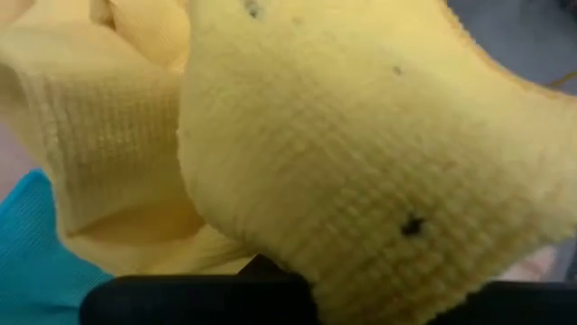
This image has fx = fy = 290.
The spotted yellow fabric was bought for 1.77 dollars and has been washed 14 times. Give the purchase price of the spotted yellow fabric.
1.77 dollars
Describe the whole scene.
Yellow textured fabric with a few dark spots fills most of the close-up view, with more folded yellow material on the left. A blue item shows at the lower left, and black gripper parts are at the bottom edge. The background is blurry and greyish.
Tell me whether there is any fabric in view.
Yes, there is fabric in view.
Give the depth of the yellow cloth at pixel x=343, y=154 relative to the camera. (Unit: cm)
5.8
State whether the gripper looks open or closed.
Open, around some fabric
